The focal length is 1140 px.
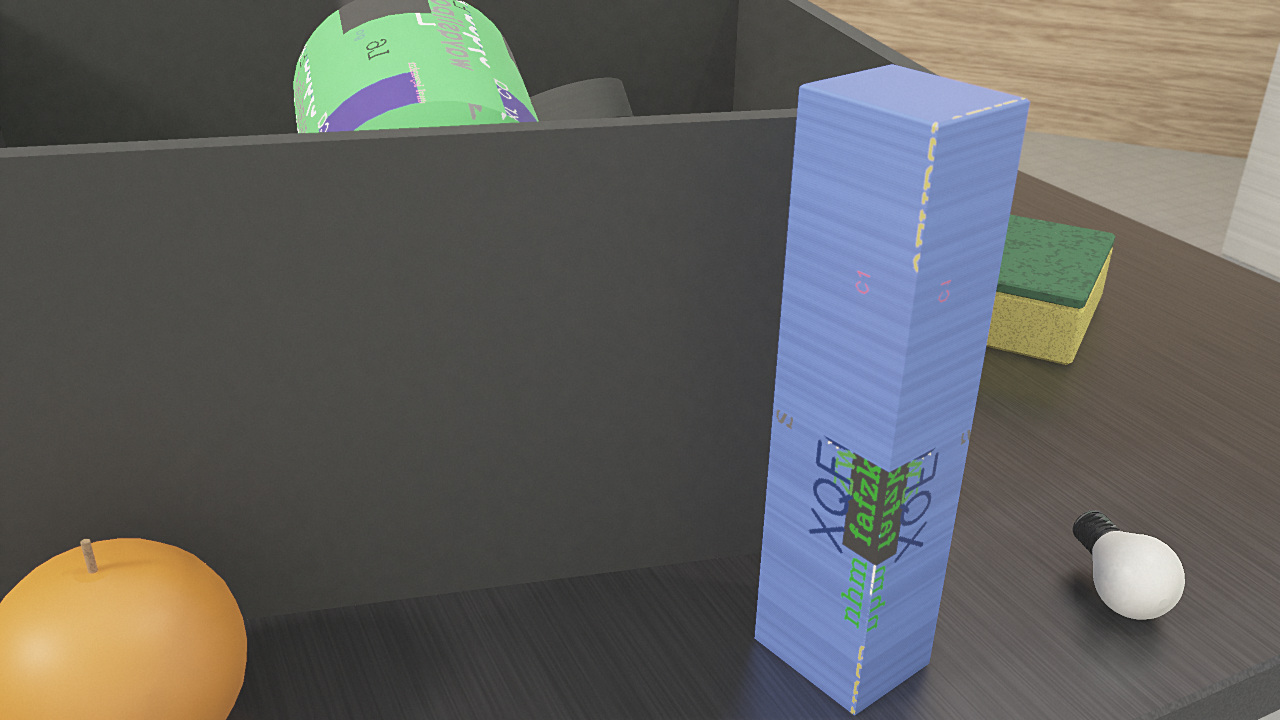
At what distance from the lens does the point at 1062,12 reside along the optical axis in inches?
114.02

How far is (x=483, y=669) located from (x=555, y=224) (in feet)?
0.490

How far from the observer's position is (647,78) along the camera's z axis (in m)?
0.597

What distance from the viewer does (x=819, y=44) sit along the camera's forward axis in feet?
1.594

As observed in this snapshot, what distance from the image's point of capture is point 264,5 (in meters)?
0.540

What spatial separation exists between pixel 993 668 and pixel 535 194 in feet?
0.717

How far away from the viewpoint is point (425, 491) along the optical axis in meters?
0.390

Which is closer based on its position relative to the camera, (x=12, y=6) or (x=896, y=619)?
(x=896, y=619)

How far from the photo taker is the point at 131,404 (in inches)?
13.86

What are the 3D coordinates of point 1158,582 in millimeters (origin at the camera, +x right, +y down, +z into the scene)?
(177, 76, 388)

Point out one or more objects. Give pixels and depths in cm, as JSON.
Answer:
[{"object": "bulb", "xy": [1130, 568], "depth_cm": 39.1}, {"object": "box", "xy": [879, 366], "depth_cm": 30.9}]

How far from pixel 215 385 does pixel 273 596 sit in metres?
0.085

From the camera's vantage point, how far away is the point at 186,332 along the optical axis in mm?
345

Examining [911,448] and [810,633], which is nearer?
[911,448]

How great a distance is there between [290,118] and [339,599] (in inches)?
10.68

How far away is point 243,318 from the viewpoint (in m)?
0.347

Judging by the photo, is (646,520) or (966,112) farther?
(646,520)

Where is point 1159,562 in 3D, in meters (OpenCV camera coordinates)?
(0.178, 0.069, 0.390)
